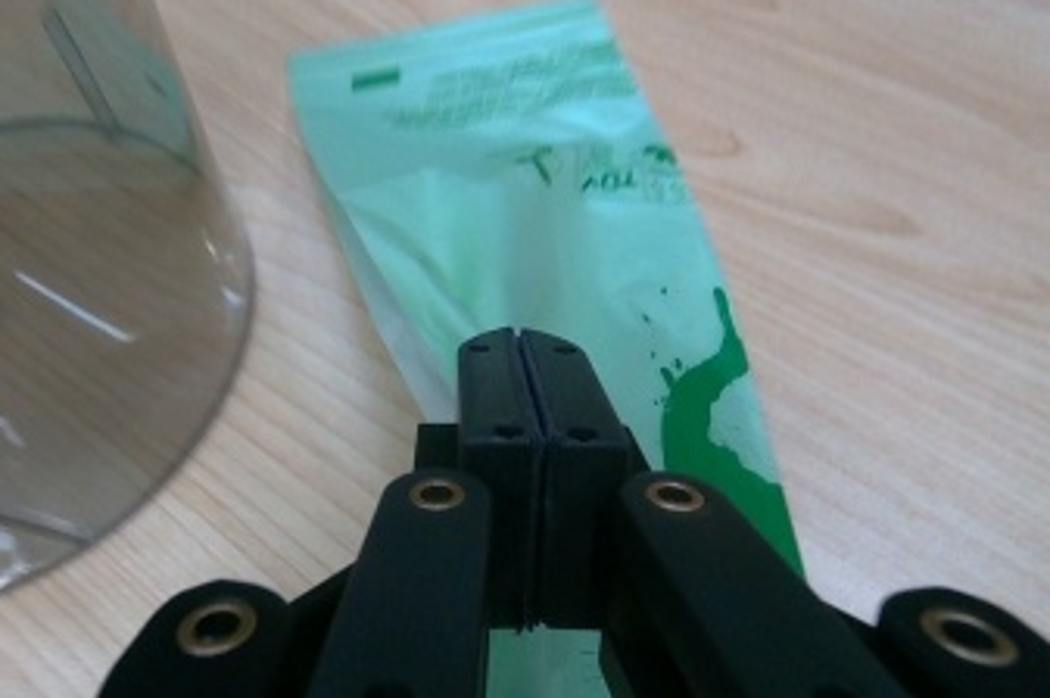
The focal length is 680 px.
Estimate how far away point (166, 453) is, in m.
0.158
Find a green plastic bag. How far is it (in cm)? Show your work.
Pixel: (515, 210)
Endpoints: (401, 363), (712, 252)
Apparent size = sqrt((712 - 401)^2 + (363 - 252)^2) = 330 px
Physical size ≈ 8.6 cm
Depth = focal length * physical size / apparent size = 680 * 8.6 / 330 = 17.7 cm
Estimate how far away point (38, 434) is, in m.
0.161
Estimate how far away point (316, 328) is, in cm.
17.2
